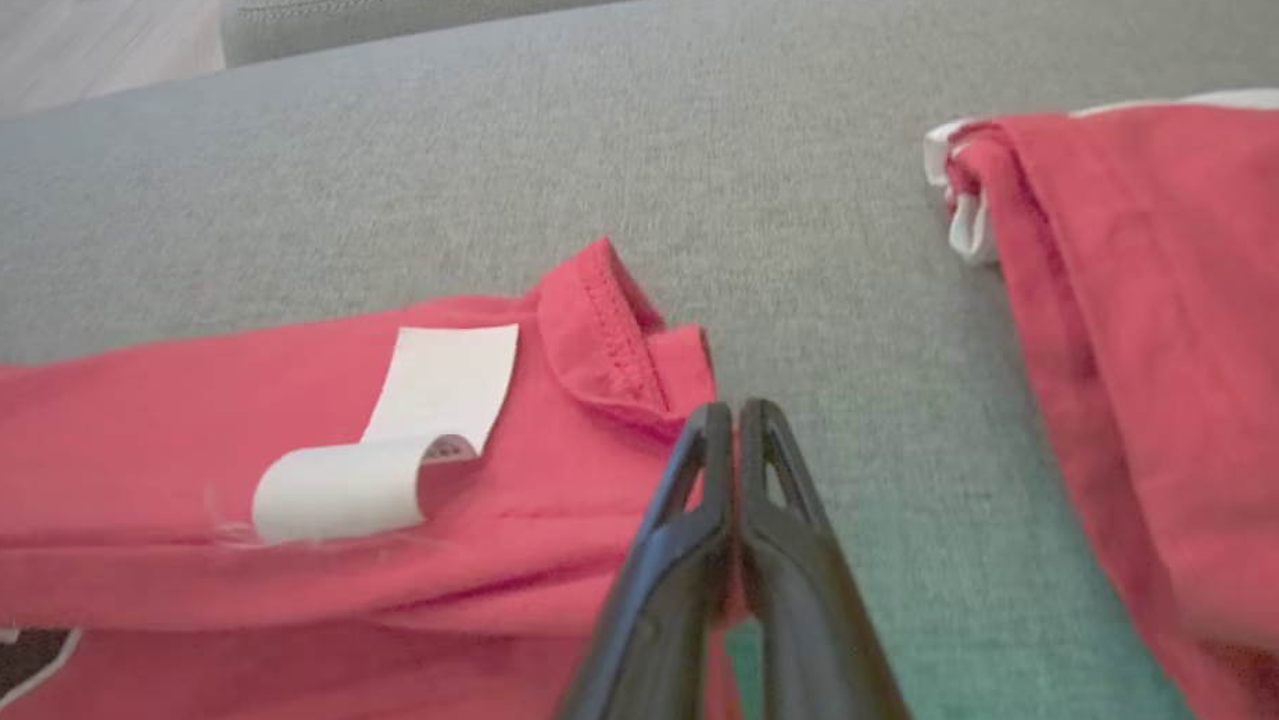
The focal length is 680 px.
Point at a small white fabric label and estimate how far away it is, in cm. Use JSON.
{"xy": [333, 490], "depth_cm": 10.0}
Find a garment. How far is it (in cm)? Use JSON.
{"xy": [260, 670], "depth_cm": 12.8}
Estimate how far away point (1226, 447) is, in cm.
9.8
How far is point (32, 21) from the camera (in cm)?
130.4
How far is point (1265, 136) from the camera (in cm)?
13.5
